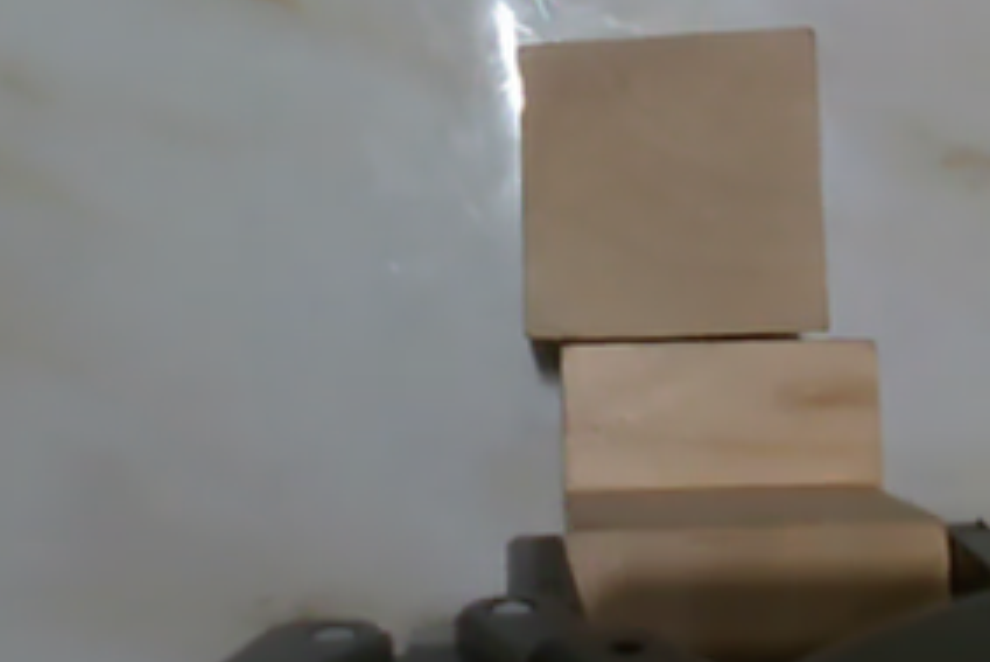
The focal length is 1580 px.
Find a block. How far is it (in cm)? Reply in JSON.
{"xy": [676, 239], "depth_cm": 25.0}
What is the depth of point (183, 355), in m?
0.304
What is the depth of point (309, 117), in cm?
30.7
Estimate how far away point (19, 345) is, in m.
0.307
